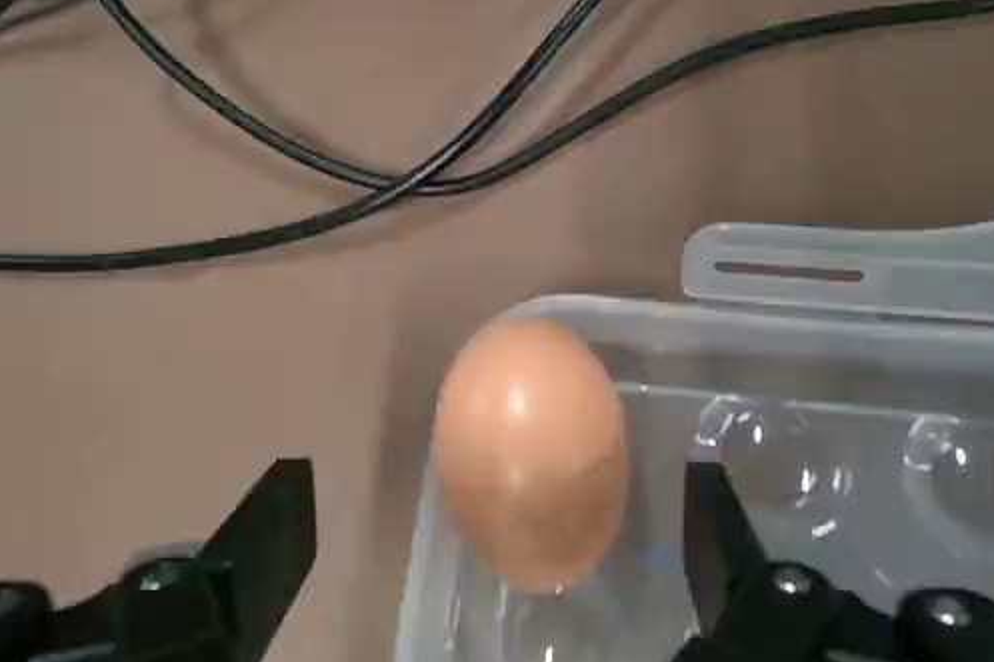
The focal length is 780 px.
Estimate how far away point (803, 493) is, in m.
0.183
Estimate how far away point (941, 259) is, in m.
0.190
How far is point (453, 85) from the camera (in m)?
0.238
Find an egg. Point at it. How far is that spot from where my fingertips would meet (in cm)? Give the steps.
Where the fingertips would meet: pixel (502, 484), depth ~ 15.6 cm
Egg: pixel (529, 427), depth ~ 16.3 cm
Ahead = object depth - fingertip depth = 16.3 - 15.6 = 0.7 cm
Right of the fingertips ~ 0.5 cm
Down from the fingertips ~ -1.0 cm
Distance = sqrt(ahead**2 + right**2 + down**2) = sqrt(0.7**2 + 0.5**2 + (-1.0)**2) = 1.3 cm
